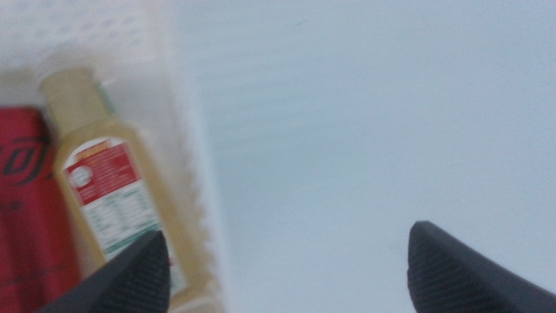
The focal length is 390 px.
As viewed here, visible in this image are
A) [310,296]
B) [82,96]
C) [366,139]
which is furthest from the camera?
[366,139]

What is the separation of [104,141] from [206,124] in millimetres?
113

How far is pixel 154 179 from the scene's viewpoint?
0.857 ft

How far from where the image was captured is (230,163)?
35.0 centimetres

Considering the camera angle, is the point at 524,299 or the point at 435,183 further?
the point at 435,183

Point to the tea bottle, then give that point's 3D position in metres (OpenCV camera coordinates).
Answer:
(109, 183), at (-0.107, 0.017, 0.250)

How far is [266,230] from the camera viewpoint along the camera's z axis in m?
0.341

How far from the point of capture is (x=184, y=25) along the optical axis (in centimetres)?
37.2

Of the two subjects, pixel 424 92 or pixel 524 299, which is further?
pixel 424 92

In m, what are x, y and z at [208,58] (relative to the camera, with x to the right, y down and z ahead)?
(-0.065, -0.092, 0.369)

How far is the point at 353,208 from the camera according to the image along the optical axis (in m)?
0.354

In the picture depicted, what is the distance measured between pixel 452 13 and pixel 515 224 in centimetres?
22.0

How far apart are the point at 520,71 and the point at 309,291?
1.011ft

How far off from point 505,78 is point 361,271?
0.805ft

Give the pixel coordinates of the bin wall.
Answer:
[195, 175]

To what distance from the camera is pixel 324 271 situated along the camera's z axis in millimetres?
339

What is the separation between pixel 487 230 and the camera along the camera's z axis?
364mm

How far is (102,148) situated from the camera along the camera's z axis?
0.252 meters

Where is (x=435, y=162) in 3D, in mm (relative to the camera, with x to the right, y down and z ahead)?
(149, 5, 372)
